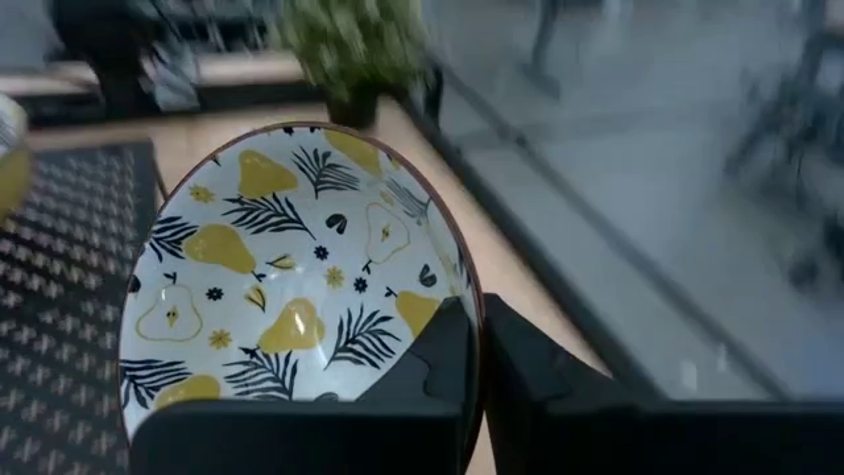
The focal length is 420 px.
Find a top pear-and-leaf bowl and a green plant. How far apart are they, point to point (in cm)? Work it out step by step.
Top pear-and-leaf bowl: at (303, 261), depth ≈ 14.4 cm
Green plant: at (352, 38), depth ≈ 44.7 cm
Difference in the image plane ≈ 22.3 cm
Depth difference = 44.7 − 14.4 = 30.3 cm
Total distance = √(difference in the image plane² + depth difference²) = √(22.3² + 30.3²) = 37.6 cm
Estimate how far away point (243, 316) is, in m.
0.143
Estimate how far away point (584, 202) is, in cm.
196.8
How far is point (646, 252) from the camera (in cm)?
176.1
